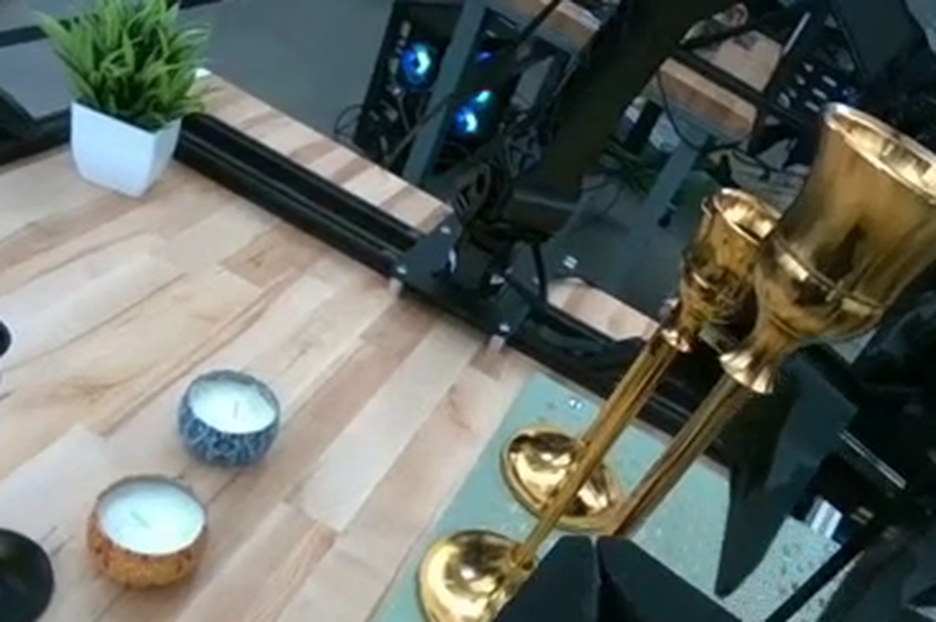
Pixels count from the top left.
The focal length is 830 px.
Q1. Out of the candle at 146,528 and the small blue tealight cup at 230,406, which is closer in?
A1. The candle

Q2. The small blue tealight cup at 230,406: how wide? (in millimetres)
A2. 63 millimeters

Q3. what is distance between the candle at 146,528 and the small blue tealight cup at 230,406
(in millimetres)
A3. 115 millimeters

